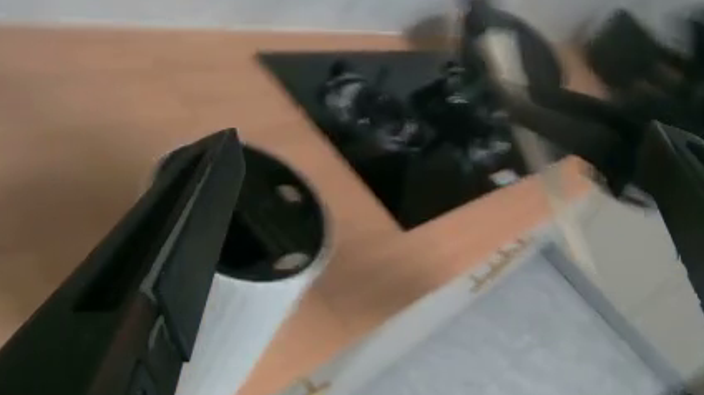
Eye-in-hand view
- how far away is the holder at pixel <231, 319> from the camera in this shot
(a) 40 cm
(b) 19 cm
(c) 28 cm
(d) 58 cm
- (a) 40 cm
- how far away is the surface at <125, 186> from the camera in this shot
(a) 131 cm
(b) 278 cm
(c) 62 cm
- (c) 62 cm
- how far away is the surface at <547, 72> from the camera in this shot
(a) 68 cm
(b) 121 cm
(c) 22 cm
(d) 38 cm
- (b) 121 cm
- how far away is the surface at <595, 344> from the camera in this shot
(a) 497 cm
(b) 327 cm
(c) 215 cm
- (c) 215 cm
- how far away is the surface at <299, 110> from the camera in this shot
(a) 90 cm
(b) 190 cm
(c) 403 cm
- (a) 90 cm
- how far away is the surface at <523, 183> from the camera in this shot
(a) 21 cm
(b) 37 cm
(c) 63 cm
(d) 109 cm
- (d) 109 cm
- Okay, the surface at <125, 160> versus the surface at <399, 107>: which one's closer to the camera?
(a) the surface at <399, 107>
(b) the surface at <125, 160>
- (b) the surface at <125, 160>
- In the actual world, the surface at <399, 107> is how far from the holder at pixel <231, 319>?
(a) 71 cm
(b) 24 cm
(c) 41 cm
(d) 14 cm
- (a) 71 cm
